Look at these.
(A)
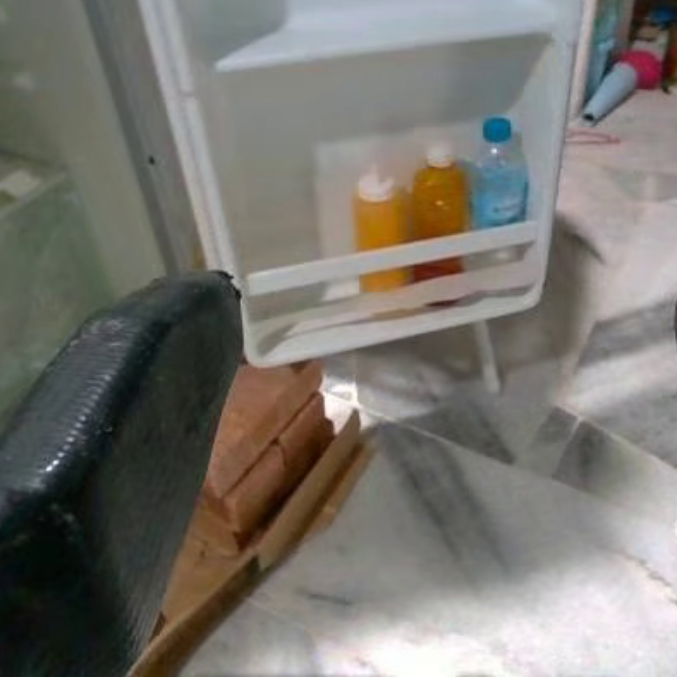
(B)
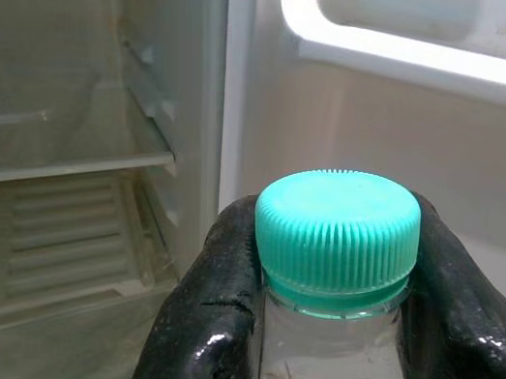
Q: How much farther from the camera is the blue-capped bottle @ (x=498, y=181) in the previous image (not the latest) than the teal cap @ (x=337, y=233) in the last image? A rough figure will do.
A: 26 inches
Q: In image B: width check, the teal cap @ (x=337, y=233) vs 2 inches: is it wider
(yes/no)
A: no
